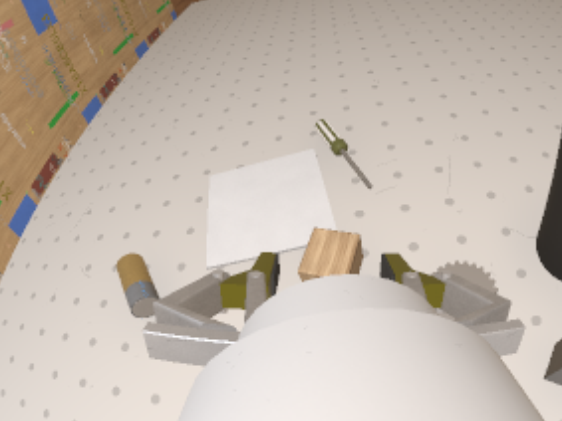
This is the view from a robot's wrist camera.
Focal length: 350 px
With a tolerance of 2 centimeters, is the gripper pointed at the screwdriver at <338, 145>?
=> No.
With a tolerance of 3 centimeters, is the gripper pointed at the tile at <265, 209>?
=> No.
With a tolerance of 2.3 centimeters, is the gripper pointed at the point at <265, 217>?
=> No.
